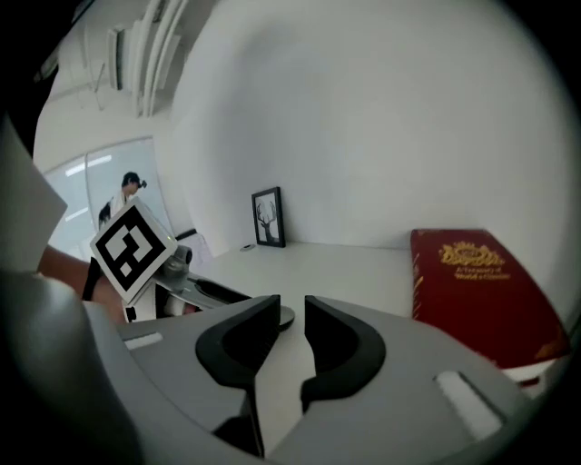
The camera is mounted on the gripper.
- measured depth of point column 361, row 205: 29.8 cm
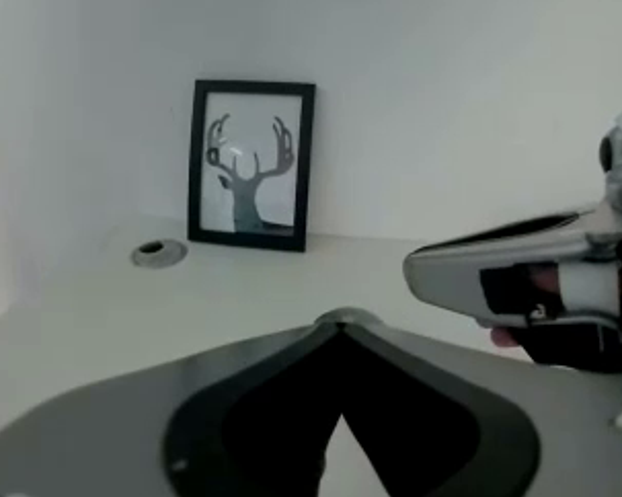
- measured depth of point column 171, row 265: 34.3 cm
